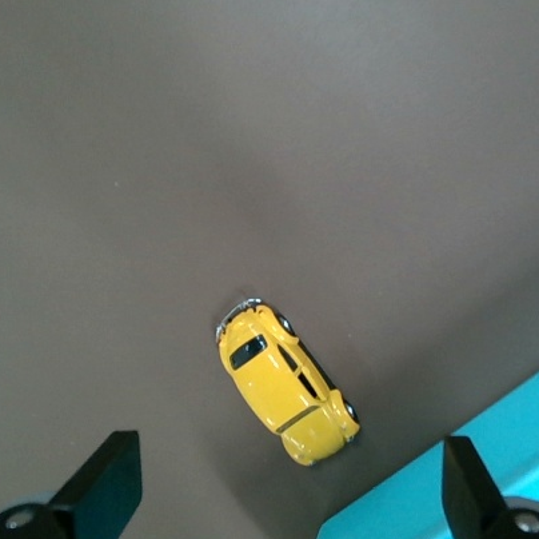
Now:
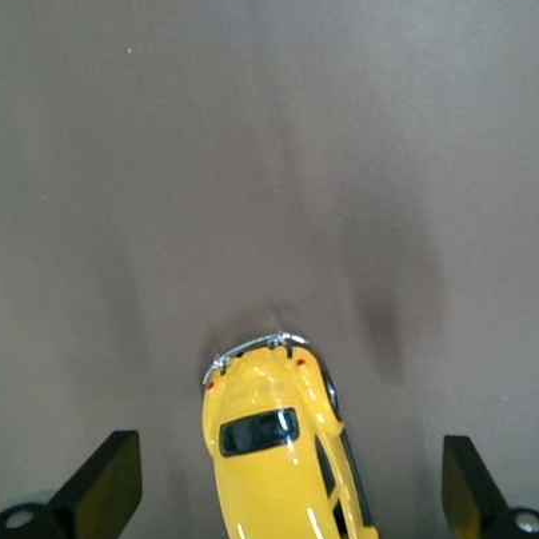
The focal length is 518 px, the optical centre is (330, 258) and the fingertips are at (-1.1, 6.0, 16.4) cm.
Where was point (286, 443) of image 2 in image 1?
[262, 351]
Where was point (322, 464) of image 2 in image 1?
[285, 358]
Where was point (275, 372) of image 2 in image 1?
[249, 321]
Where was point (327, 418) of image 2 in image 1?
[285, 336]
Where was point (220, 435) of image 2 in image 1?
[230, 361]
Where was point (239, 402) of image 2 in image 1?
[235, 342]
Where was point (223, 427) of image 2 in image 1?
[231, 357]
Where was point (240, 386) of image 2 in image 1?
[233, 334]
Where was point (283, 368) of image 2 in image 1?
[252, 317]
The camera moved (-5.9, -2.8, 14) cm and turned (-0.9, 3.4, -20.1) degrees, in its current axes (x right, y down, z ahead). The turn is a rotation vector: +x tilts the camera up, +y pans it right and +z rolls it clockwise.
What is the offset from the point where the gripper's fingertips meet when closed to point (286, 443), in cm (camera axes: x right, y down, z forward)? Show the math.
In image 1: (262, 351)
Lens distortion: small
With the camera's turn undone = (262, 351) rotated by (0.9, -3.4, 20.1) degrees = (204, 309)
Shift in y = 309 - 443 = -134 px
Pixels from centre = 309 - 258 = 51 px
Depth = (focal length * move down - pixels from centre * move ahead) / shift = (518 * (-2.8) - 51 * 14) / (-134) = (-1450.4 - 714) / (-134) = -2164.4 / (-134) = 16.2 cm
Right of the camera = (x - centre x) * depth / focal length = (286 - 330) * 16.2 / 518 = -1.4 cm
Down from the camera = (y - centre y) * depth / focal length = (443 - 258) * 16.2 / 518 = 5.8 cm
From the fingertips = (right, down, depth) - fingertips = (-1.4, 5.8, 16.2) - (-1.1, 6.0, 16.4) = (-0.3, -0.2, -0.2) cm
Between the fingers? yes
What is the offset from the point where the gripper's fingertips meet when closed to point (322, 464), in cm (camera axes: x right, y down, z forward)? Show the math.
In image 1: (285, 358)
Lens distortion: small
With the camera's turn undone = (285, 358) rotated by (0.9, -3.4, 20.1) degrees = (224, 324)
Shift in y = 324 - 464 = -140 px
Pixels from centre = 324 - 258 = 66 px
Depth = (focal length * move down - pixels from centre * move ahead) / shift = (518 * (-2.8) - 66 * 14) / (-140) = (-1450.4 - 924) / (-140) = -2374.4 / (-140) = 17.0 cm
Right of the camera = (x - centre x) * depth / focal length = (322 - 330) * 17.0 / 518 = -0.3 cm
Down from the camera = (y - centre y) * depth / focal length = (464 - 258) * 17.0 / 518 = 6.8 cm
From the fingertips = (right, down, depth) - fingertips = (-0.3, 6.8, 17.0) - (-1.1, 6.0, 16.4) = (0.8, 0.8, 0.6) cm
Between the fingers? yes
